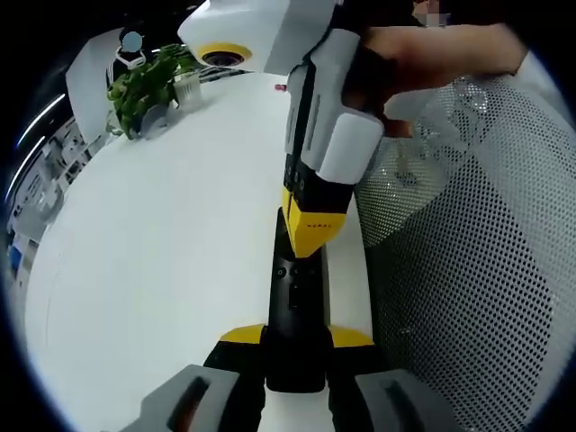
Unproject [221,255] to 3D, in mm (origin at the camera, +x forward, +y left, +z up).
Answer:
(163, 69, -22)

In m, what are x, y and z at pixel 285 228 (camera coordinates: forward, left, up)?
(0.139, 0.009, 0.002)

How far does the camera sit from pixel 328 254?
159 mm

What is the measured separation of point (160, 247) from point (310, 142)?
0.614 feet

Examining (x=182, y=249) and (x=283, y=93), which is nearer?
(x=182, y=249)

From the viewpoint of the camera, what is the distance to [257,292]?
14.3 cm

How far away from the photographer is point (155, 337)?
0.371ft

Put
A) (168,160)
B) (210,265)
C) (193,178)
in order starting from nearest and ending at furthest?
(210,265) < (193,178) < (168,160)

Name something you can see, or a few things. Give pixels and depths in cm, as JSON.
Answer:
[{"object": "long black remote control", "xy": [295, 310], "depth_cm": 11.1}]

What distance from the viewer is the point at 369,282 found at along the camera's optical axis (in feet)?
0.531

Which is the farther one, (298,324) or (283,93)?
(283,93)

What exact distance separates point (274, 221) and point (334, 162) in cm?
11.8

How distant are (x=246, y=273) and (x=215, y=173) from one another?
158 millimetres

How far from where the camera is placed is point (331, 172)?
76 millimetres

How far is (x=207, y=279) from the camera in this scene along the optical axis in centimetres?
14.9

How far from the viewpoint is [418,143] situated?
150 mm

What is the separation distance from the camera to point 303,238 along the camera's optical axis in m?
0.114

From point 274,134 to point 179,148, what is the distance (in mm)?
194
